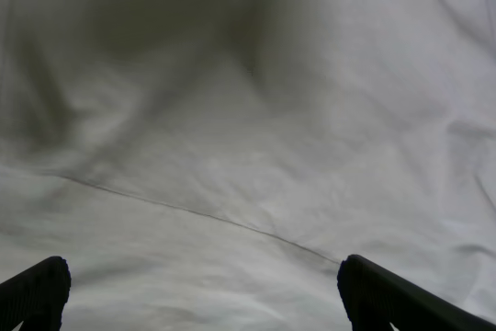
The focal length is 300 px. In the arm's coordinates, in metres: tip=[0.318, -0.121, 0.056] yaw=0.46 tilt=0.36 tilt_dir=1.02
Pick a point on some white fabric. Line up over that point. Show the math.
White fabric: at (201, 145)
Spot straight below the gripper: (164, 199)
Offset right in the picture ≈ 0.019 m
Offset up in the picture ≈ 0.027 m
Picture right, in the arm's axes = (cos(yaw), sin(yaw)) = (cos(0.46), sin(0.46)) = (0.896, 0.444)
Picture up, in the arm's axes = (-sin(yaw), cos(yaw)) = (-0.444, 0.896)
Move = offset right · picture right + offset up · picture up = 0.019 · (0.896, 0.444) + 0.027 · (-0.444, 0.896) = (0.005, 0.033) m
New position = tip + move = (0.318, -0.121) + (0.005, 0.033) = (0.323, -0.088) m
Distance to move = √(0.005² + 0.033²) = 0.033 m
Already lined up (within 0.02 m)? 0.033 ≥ 0.02, so no
